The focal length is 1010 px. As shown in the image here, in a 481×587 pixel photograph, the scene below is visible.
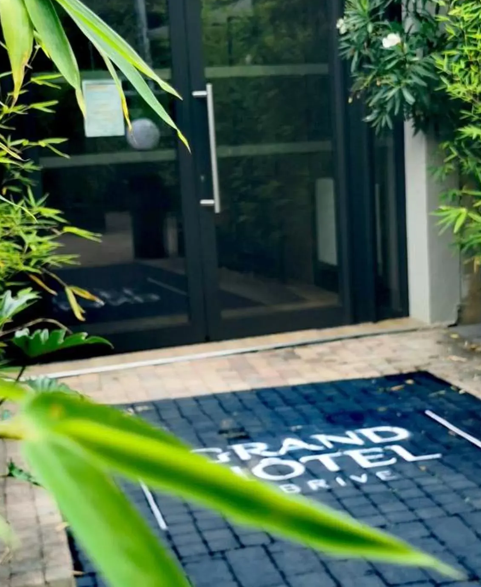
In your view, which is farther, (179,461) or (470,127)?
(470,127)

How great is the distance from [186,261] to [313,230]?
877 millimetres

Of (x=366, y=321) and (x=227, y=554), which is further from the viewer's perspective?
(x=366, y=321)

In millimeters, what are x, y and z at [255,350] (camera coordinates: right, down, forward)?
(97, 344, 6207)

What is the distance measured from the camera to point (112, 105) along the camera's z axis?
19.4ft

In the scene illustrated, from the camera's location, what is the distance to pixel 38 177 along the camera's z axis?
19.1 feet

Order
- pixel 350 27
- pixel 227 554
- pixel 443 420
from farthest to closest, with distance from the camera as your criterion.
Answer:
pixel 350 27 > pixel 443 420 > pixel 227 554

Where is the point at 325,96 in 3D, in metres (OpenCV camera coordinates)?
(0.54, -1.25, 6.38)

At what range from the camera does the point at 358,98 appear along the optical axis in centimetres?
630

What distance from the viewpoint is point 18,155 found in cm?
222

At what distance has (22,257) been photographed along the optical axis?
3973mm

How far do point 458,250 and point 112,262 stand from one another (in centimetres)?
209

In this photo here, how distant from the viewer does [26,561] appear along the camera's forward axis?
11.8 ft

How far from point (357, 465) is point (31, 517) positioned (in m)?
1.31

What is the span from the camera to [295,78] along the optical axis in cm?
630

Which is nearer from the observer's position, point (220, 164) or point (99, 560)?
point (99, 560)

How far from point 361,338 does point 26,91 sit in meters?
2.48

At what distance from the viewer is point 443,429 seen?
4613 millimetres

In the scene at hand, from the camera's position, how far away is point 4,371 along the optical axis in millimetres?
3592

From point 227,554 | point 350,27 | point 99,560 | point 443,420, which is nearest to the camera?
point 99,560

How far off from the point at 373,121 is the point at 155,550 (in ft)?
19.4

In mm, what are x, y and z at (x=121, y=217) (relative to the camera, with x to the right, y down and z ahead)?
(-701, -453, 6076)

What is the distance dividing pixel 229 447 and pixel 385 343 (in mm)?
1927
